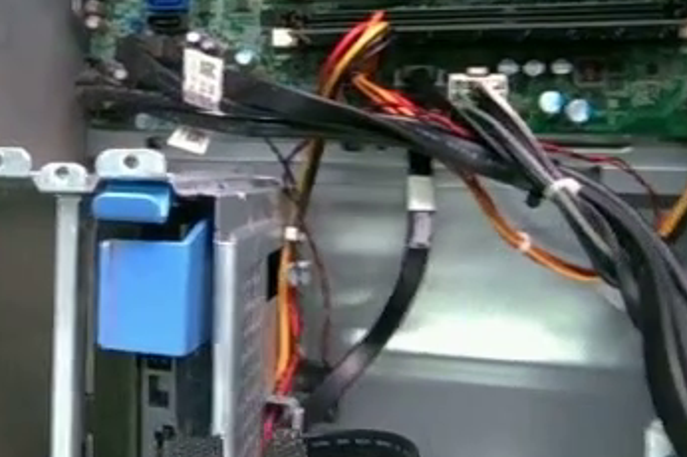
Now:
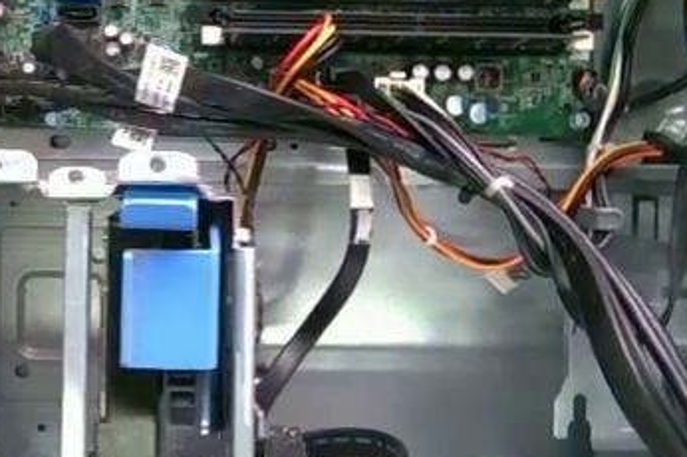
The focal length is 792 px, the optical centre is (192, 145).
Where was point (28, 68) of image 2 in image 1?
[119, 74]
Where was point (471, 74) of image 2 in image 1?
[568, 68]
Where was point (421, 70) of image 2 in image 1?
[508, 65]
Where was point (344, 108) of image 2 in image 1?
[403, 107]
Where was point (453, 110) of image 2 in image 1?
[548, 107]
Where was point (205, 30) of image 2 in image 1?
[276, 33]
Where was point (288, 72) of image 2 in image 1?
[334, 71]
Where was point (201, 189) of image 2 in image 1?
[175, 184]
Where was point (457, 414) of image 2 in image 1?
[565, 438]
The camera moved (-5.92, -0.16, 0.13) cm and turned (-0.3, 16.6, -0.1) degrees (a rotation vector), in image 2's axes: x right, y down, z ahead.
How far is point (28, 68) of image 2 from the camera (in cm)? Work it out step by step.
In image 1: (119, 74)
Lens distortion: small
Without the rotation = (119, 74) rotated by (0.3, -16.6, 0.1) degrees = (-126, 64)
Disparity in x = -126 − 28 = -154 px
Pixels from centre = -126 − 192 = -318 px
Depth = (focal length × move right − pixels from centre × move ahead) ÷ disparity = (792 × (-5.92) − (-318) × 0.13) ÷ (-154) = (-4688.64 − (-41.34)) ÷ (-154) = -4647.3 ÷ (-154) = 30.2 cm
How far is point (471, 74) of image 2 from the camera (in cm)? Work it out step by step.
In image 1: (568, 68)
Lens distortion: small
Without the rotation = (568, 68) rotated by (0.3, -16.6, 0.1) degrees = (315, 71)
Disparity in x = 315 − 471 = -156 px
Pixels from centre = 315 − 192 = 123 px
Depth = (focal length × move right − pixels from centre × move ahead) ÷ disparity = (792 × (-5.92) − 123 × 0.13) ÷ (-156) = (-4688.64 − 15.99) ÷ (-156) = -4704.63 ÷ (-156) = 30.2 cm
